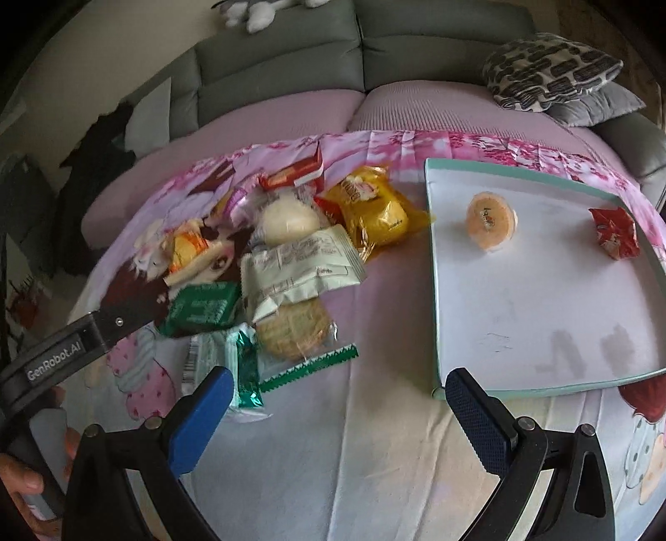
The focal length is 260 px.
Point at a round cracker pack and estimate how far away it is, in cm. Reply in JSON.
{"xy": [298, 329], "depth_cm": 16.2}
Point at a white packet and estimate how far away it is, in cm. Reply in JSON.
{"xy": [300, 266], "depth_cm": 16.3}
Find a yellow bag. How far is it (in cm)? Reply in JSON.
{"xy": [375, 208], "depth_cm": 18.1}
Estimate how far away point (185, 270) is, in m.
0.217
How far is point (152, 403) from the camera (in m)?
0.165
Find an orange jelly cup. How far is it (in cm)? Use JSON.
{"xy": [491, 221], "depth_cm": 16.9}
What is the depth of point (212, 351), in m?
0.157
